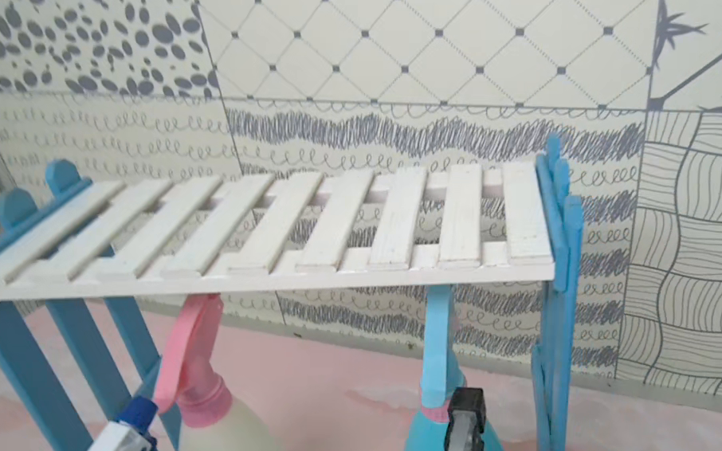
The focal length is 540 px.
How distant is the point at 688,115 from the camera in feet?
1.287

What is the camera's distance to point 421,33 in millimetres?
464

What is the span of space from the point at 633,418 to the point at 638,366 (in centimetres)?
6.5

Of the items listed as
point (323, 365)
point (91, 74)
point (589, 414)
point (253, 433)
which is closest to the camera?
point (253, 433)

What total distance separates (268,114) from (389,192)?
309 mm

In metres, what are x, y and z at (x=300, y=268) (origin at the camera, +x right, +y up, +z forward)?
(-0.025, -0.018, 0.247)

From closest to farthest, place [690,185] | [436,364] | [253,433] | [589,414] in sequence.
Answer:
[436,364] → [253,433] → [690,185] → [589,414]

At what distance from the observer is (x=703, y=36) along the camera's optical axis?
36.7 centimetres

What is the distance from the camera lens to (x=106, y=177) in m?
0.726

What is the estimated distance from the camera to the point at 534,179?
0.932 ft

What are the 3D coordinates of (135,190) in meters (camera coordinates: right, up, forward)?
(-0.130, 0.018, 0.348)

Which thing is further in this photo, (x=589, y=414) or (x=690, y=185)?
(x=589, y=414)

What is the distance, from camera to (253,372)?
626 mm

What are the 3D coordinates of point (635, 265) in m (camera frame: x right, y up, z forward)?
(0.257, -0.034, 0.464)

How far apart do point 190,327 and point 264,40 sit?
0.292 meters

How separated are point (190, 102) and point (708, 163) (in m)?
0.508

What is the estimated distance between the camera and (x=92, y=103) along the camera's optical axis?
2.223ft

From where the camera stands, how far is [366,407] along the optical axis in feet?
1.783

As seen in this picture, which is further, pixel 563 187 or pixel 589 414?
pixel 589 414

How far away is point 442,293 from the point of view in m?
0.312

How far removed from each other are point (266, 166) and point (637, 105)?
376mm

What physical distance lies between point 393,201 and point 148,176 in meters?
0.485

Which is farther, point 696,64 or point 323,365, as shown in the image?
point 323,365
